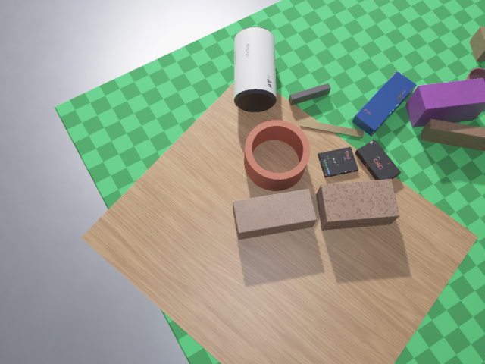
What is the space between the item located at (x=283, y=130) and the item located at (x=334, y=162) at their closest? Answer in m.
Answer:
0.021 meters.
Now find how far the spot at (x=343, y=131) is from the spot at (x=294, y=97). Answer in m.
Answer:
0.095 meters.
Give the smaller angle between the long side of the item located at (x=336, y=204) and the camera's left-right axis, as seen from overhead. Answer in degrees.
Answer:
5 degrees.
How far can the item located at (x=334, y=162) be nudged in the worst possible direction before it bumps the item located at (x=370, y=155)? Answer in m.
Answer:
0.005 meters.
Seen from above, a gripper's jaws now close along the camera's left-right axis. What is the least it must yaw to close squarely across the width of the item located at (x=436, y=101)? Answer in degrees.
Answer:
78 degrees.
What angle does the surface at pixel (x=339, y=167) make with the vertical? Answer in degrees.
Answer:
90 degrees.
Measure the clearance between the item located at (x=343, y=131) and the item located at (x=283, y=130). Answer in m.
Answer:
0.027 meters.
